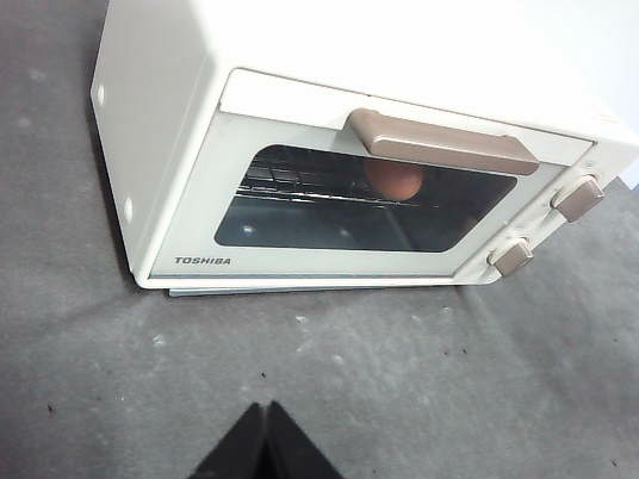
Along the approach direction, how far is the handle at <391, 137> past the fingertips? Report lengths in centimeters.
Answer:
18.1 cm
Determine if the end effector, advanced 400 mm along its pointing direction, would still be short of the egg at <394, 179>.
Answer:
nope
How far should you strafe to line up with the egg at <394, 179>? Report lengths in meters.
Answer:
right: 0.091 m
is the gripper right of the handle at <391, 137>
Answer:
nope
